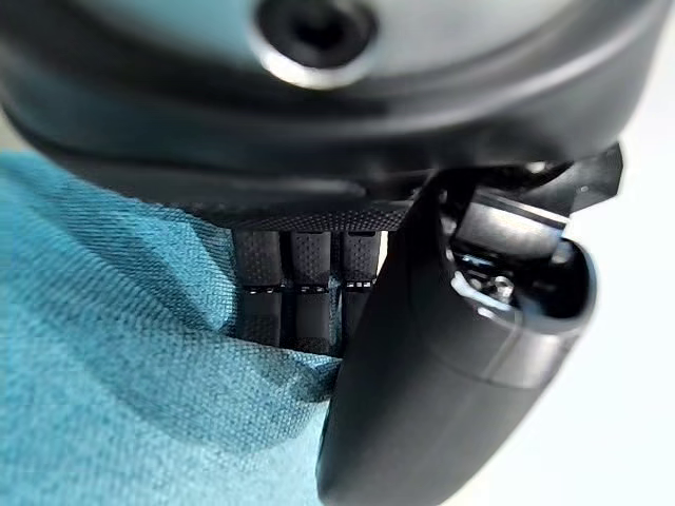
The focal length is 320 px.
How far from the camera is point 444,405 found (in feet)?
0.198

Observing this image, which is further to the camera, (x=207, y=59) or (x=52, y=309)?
(x=52, y=309)

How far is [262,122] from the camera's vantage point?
5.0cm

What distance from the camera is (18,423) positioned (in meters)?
0.067

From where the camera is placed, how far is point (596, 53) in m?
0.044

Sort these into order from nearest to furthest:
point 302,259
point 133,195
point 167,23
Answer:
point 167,23 < point 133,195 < point 302,259

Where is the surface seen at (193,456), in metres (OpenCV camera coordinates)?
(-0.041, 0.050, 0.082)

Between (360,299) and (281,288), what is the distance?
2.9cm

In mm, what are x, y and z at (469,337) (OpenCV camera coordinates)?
(20, 12, 53)

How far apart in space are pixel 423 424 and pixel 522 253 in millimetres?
39

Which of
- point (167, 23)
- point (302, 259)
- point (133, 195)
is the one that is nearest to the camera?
point (167, 23)

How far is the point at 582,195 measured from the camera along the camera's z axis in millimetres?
63

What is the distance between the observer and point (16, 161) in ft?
0.288

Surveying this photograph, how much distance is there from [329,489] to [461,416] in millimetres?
48

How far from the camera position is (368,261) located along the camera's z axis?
0.115 m

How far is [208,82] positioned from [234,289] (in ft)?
0.222

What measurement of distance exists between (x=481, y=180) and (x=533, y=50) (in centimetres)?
2.3

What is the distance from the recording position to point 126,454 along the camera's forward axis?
3.07 inches

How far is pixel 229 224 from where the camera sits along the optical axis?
8.0 cm

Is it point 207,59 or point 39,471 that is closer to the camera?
point 207,59

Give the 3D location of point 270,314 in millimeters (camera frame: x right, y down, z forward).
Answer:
(-27, 16, 106)

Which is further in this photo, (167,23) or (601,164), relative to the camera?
(601,164)
